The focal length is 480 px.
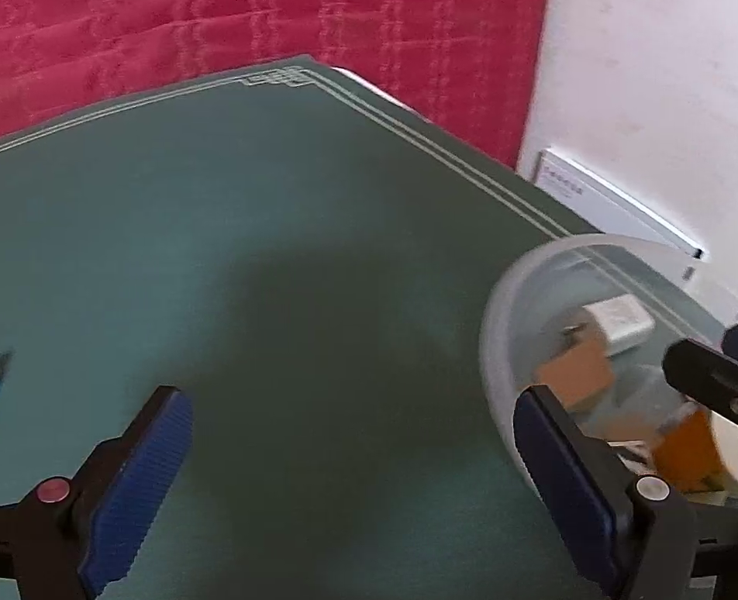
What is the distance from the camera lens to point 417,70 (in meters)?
0.693

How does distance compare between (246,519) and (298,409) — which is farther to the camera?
(298,409)

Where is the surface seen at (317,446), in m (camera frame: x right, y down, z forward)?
(-0.024, 0.069, 0.216)

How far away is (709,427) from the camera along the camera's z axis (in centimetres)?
16.2

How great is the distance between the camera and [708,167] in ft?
2.128

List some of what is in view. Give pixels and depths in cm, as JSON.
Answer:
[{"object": "bowl", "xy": [499, 327], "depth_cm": 22.8}, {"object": "green mat", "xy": [237, 274], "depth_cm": 28.9}]

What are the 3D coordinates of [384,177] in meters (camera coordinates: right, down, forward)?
(0.013, -0.099, 0.382)

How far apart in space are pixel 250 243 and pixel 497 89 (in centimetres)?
70.5

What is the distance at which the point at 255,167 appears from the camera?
0.378 metres

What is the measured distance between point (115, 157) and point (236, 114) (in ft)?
0.433

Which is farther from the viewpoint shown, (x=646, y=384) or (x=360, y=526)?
(x=646, y=384)

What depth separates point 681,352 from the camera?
0.148 m

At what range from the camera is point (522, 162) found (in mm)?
1016

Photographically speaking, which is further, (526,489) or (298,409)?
(298,409)

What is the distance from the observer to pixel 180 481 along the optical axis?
194mm

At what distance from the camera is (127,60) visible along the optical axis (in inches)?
17.97

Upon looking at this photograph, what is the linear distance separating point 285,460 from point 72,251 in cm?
21.4

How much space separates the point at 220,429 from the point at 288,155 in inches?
10.14
